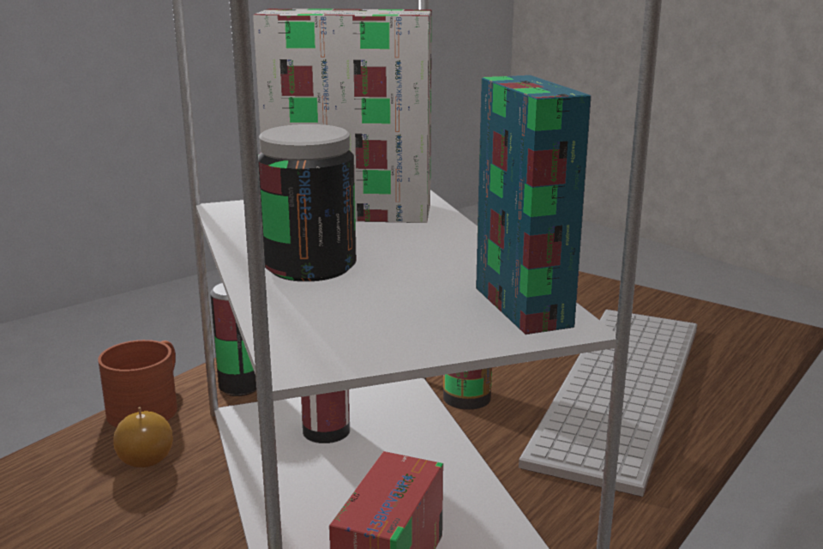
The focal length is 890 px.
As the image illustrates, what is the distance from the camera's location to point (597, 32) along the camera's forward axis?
418.5 cm

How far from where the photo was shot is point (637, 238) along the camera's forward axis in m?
0.62

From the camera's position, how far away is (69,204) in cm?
336.7

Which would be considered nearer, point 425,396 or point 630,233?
point 630,233

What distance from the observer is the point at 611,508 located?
0.69 meters

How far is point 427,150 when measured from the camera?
0.88 meters

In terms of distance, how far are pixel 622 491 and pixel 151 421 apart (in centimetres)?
49.2

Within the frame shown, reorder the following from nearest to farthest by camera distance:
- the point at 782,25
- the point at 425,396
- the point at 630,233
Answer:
the point at 630,233
the point at 425,396
the point at 782,25

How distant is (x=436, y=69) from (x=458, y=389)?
347.0cm

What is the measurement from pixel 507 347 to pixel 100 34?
3.04 meters

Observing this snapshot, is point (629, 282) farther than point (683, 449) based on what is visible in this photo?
No

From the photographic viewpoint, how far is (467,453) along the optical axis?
964mm

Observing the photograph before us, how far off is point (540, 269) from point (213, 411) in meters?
0.55

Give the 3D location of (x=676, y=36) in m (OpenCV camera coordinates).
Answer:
(1.147, -1.029, 3.869)

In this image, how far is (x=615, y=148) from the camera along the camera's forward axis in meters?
4.26

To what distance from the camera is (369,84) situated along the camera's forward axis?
856mm

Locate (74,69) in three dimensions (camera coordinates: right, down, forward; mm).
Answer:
(-1223, -741, 3243)
